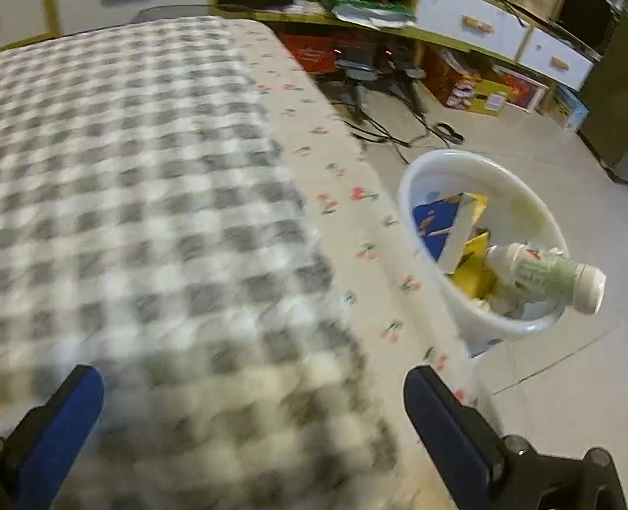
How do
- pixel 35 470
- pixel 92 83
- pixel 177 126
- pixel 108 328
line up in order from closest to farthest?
pixel 35 470 < pixel 108 328 < pixel 177 126 < pixel 92 83

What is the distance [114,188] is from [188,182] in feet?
0.164

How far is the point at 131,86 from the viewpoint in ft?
0.901

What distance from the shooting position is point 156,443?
13.0 centimetres

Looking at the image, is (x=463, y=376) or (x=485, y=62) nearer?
(x=463, y=376)

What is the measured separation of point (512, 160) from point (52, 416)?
3.816 ft

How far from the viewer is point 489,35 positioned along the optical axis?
89.2cm

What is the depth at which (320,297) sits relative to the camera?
0.629 ft

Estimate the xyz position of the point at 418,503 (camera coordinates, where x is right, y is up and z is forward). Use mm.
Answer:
(57, -120, 142)

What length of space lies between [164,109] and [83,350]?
0.669 ft

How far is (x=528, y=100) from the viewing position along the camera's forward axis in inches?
47.05

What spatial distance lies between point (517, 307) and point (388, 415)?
0.632 feet

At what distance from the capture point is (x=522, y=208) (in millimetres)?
326

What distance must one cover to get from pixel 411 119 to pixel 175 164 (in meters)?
0.844

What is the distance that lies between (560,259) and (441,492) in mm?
194

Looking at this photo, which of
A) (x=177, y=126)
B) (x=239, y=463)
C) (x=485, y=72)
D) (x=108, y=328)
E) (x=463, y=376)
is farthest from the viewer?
(x=485, y=72)

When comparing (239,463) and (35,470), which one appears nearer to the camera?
(35,470)

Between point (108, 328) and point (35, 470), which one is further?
point (108, 328)

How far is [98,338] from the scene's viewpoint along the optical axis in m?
0.150

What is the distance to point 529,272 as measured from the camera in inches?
9.93

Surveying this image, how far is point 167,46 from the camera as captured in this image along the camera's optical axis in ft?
1.079

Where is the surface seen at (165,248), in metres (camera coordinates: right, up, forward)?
(-0.082, 0.004, 0.187)

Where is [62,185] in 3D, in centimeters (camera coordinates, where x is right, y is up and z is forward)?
(-16.8, 5.0, 19.8)
